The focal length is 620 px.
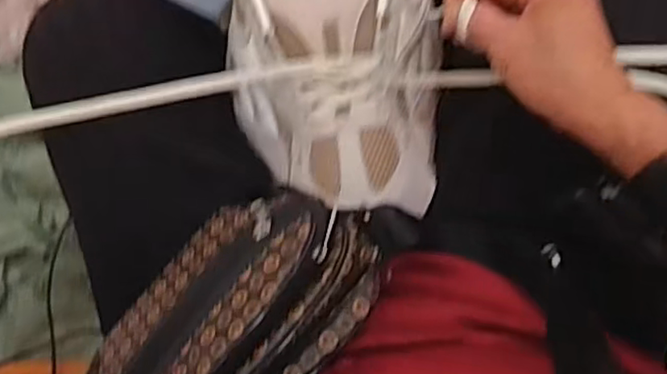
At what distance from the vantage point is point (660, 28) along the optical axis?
476 millimetres

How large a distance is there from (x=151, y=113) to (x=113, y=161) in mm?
49

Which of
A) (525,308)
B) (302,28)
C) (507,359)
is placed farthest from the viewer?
(302,28)

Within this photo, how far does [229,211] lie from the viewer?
1.377 ft

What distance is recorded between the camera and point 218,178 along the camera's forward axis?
48.4cm

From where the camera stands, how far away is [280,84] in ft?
1.584

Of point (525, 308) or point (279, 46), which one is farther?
point (279, 46)

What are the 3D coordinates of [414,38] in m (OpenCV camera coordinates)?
(0.060, -0.113, 0.501)

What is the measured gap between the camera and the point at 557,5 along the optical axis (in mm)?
381

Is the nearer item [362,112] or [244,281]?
[244,281]

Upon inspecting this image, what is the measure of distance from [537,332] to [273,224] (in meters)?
0.166

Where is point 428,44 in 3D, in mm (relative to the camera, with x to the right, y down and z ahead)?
(73, -113, 523)

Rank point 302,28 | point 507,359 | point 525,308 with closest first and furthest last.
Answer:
1. point 507,359
2. point 525,308
3. point 302,28

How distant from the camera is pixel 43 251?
85.7 cm

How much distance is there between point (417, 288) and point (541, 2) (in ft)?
0.597

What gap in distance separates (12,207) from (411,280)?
70.9 centimetres

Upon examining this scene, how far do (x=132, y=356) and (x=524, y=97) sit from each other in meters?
0.289

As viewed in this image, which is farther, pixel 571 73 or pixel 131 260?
pixel 131 260

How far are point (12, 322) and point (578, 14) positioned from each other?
0.829 metres

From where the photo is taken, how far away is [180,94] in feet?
1.521

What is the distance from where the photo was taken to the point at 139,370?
367mm

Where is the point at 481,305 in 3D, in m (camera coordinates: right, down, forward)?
(0.089, 0.073, 0.392)

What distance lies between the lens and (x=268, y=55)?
18.72 inches
